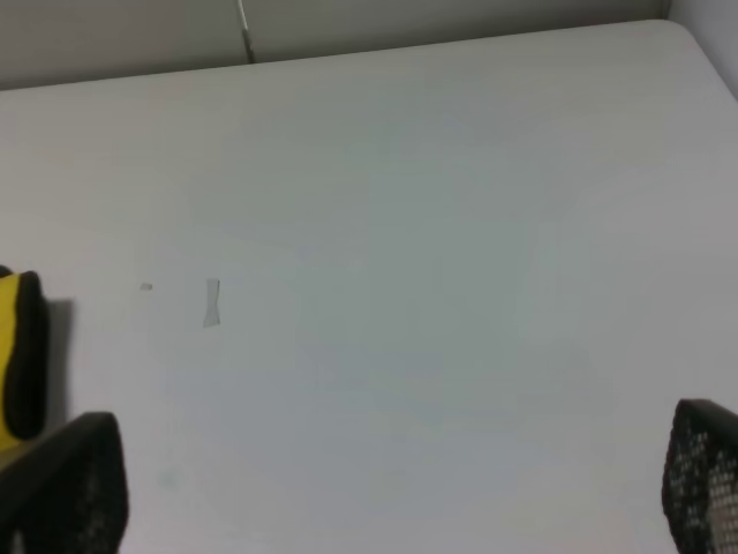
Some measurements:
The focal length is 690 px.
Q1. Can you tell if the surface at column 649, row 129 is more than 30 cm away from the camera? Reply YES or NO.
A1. YES

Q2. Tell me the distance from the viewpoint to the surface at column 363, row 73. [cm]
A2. 59.4

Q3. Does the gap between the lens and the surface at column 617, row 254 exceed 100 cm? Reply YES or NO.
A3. NO

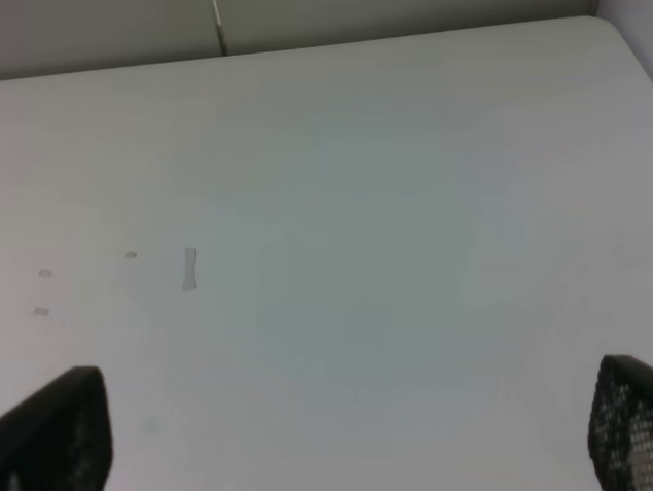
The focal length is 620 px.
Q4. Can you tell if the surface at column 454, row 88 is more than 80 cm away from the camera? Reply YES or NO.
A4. NO

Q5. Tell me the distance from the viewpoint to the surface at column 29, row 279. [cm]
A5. 44.9

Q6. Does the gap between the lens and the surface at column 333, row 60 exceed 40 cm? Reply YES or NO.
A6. YES

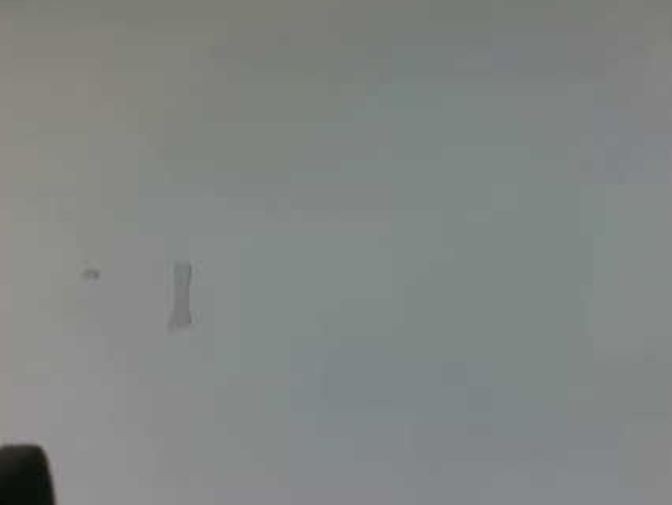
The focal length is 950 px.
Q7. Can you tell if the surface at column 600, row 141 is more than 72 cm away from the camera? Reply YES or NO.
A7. NO

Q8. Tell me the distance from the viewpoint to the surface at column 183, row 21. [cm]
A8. 59.4

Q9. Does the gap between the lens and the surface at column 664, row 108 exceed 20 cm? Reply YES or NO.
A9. YES

